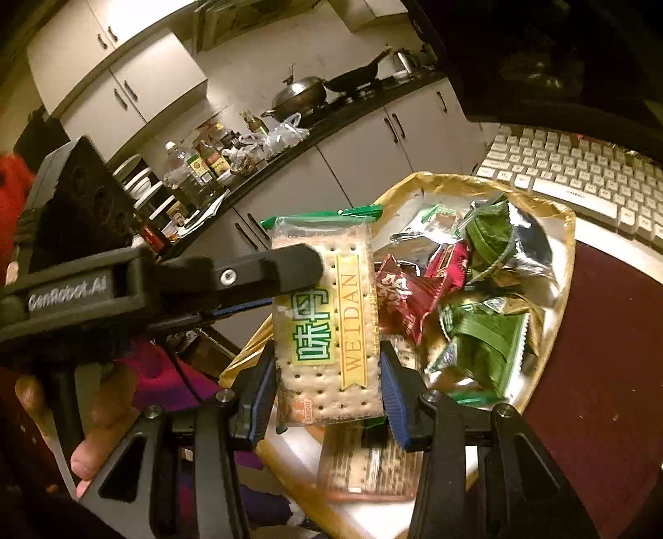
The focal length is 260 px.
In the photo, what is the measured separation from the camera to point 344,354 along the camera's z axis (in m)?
0.105

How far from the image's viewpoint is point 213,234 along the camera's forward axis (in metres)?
0.790

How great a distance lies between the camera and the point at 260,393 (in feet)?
0.267

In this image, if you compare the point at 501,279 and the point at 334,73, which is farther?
the point at 334,73

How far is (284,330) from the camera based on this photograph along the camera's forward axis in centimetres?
10.6

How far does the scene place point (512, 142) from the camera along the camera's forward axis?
0.728ft

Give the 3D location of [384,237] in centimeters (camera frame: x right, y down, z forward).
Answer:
(5.6, -4.3, 25.2)

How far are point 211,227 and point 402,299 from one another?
789 mm

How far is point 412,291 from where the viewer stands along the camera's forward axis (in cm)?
14.6

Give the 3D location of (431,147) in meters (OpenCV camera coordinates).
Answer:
(0.505, -0.651, 1.063)

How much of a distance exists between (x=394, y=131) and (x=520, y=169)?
90.8cm

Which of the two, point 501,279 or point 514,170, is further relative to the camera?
point 514,170

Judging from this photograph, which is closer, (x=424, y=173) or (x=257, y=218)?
(x=424, y=173)

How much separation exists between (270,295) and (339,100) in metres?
1.270

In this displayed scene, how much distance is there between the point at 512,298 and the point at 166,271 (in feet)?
0.568

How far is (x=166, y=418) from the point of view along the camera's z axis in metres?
0.065

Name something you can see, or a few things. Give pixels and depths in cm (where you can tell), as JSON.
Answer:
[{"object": "maroon cloth", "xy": [601, 332]}, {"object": "keyboard", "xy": [580, 173]}, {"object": "gold tray", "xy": [568, 231]}, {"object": "flat brown packet", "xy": [369, 464], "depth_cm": 11.0}]

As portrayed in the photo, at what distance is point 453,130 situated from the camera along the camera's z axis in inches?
42.49
